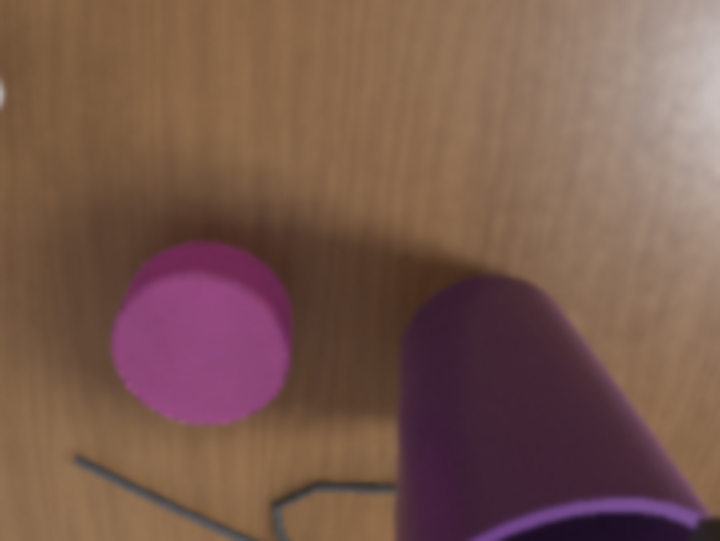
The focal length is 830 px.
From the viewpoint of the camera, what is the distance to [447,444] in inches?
6.67

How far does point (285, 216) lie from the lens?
222 millimetres

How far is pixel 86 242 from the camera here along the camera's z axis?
0.223 meters

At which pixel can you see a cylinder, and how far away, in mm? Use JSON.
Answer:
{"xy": [203, 334], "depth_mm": 214}

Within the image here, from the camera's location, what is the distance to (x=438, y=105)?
21.0cm

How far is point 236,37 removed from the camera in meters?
0.199

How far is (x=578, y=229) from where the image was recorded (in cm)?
22.8

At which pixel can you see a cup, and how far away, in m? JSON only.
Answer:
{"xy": [516, 464], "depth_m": 0.151}
